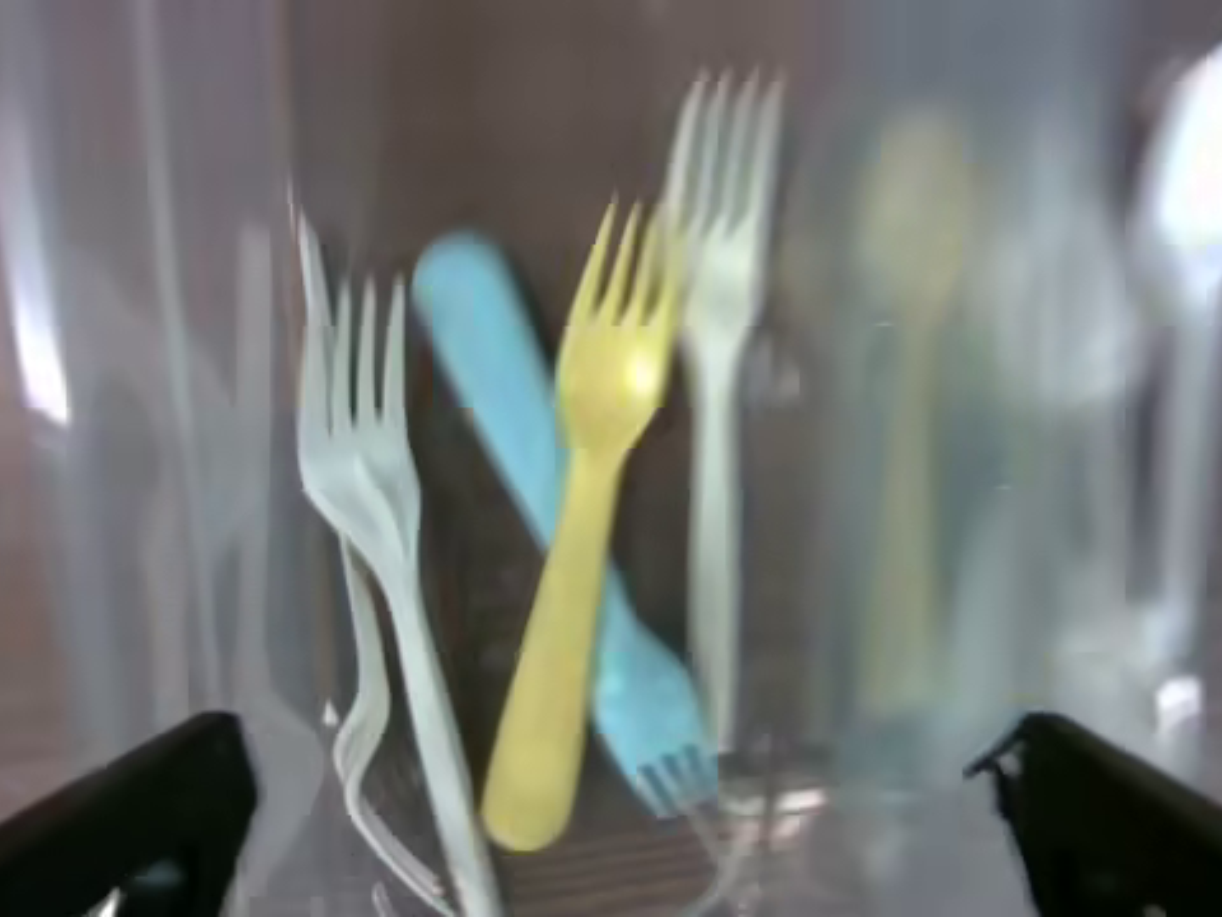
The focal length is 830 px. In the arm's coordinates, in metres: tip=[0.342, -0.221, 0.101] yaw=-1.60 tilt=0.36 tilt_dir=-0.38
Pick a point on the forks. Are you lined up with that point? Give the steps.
Forks: pixel (579, 561)
Spot straight below the gripper: (576, 550)
Gap right in the picture ≈ 0.001 m
Gap up in the picture ≈ -0.003 m
Picture right, in the arm's axes = (cos(yaw), sin(yaw)) = (cos(-1.60), sin(-1.60)) = (-0.029, -1.000)
Picture up, in the arm's axes = (-sin(yaw), cos(yaw)) = (1.000, -0.029)
Move = gap right × picture right + gap up × picture up = 0.001 × (-0.029, -1.000) + (-0.003) × (1.000, -0.029) = (-0.003, -0.001) m
Target = tip + move = (0.342, -0.221) + (-0.003, -0.001) = (0.339, -0.222) m
Distance to move = √((-0.003)² + (-0.001)²) = 0.003 m
Lined up (within 0.02 m)? 0.003 < 0.02, so yes
